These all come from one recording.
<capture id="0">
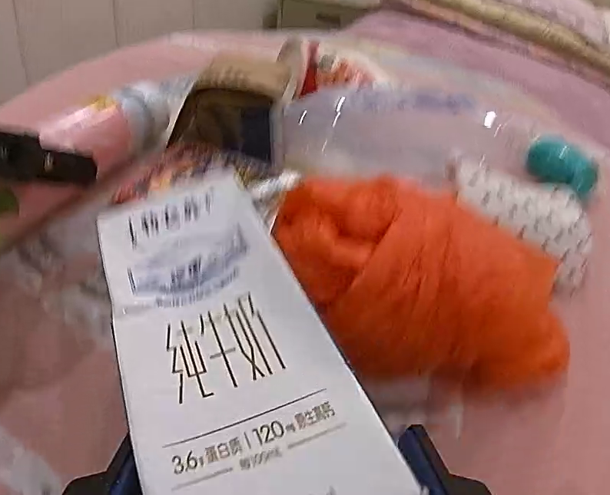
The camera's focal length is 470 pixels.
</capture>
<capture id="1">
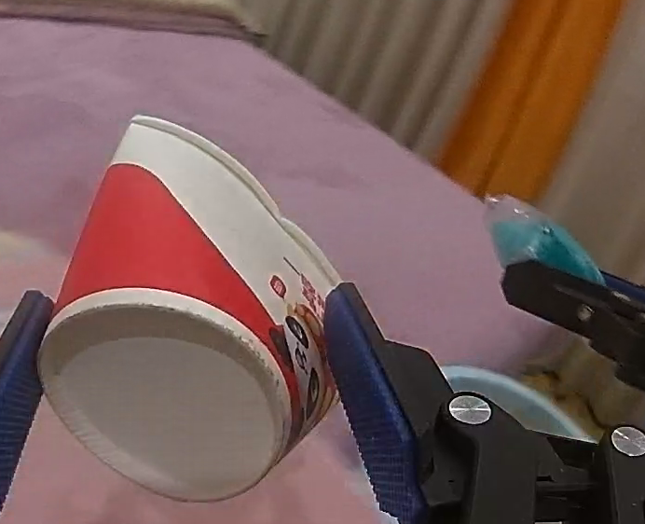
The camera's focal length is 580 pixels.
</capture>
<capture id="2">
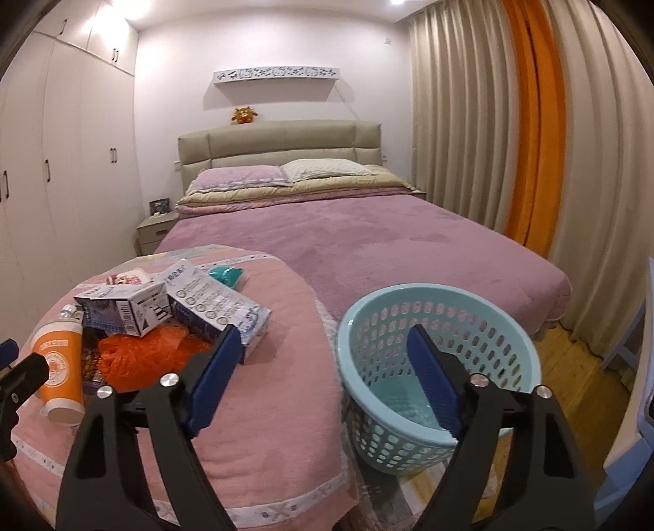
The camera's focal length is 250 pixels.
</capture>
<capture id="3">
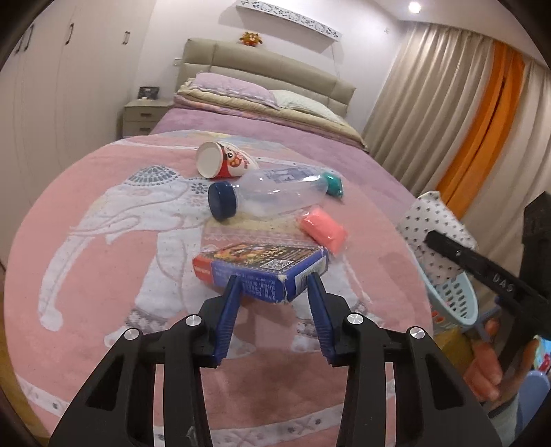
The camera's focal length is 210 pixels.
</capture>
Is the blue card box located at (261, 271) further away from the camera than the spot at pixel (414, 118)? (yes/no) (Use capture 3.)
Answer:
no
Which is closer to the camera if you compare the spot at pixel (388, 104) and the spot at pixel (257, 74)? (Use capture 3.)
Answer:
Between the spot at pixel (388, 104) and the spot at pixel (257, 74), the one more in the foreground is the spot at pixel (257, 74).
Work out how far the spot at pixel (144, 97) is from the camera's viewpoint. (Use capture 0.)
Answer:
Looking through the camera, the spot at pixel (144, 97) is about 26.8cm away.
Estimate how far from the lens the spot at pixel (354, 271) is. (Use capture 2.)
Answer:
Seen from the camera, the spot at pixel (354, 271) lies at a depth of 75.6cm.
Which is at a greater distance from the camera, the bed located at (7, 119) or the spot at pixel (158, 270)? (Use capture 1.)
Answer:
In terms of distance to the camera, between the bed located at (7, 119) and the spot at pixel (158, 270) the larger belongs to the bed located at (7, 119).
